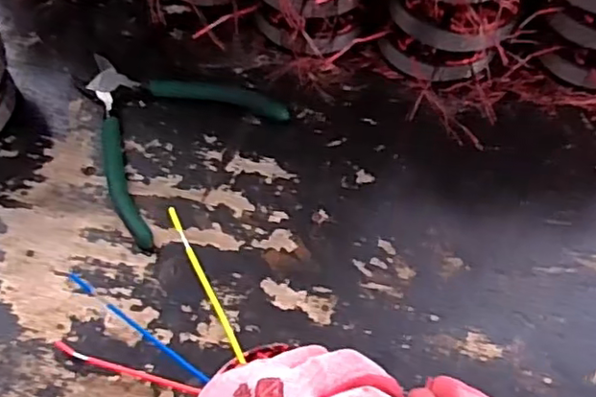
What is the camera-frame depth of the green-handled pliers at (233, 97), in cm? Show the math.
Edge pixels: (136, 246), (281, 102)
Actual span parallel to the image plane ~ 14.1 cm
Apparent span = sqrt((281 - 136)**2 + (246 - 102)**2) = 204 px
Focal length ~ 620 px
Distance = focal length * actual span / apparent span = 620 * 14.1 / 204 = 42.9 cm
